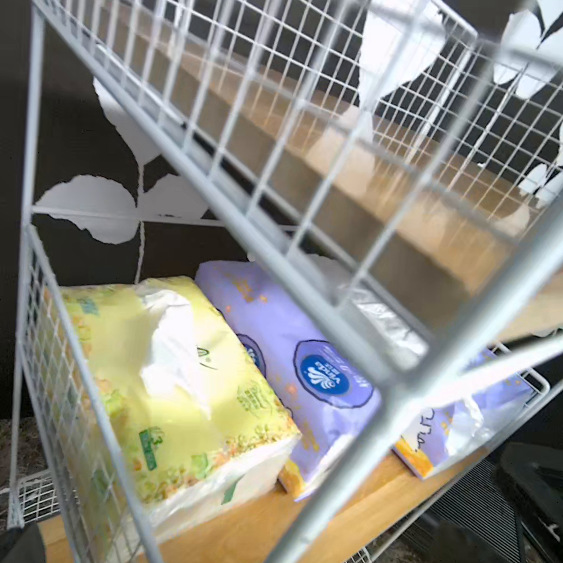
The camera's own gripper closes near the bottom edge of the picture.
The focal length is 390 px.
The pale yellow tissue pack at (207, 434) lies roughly 7 centimeters from the fingertips.
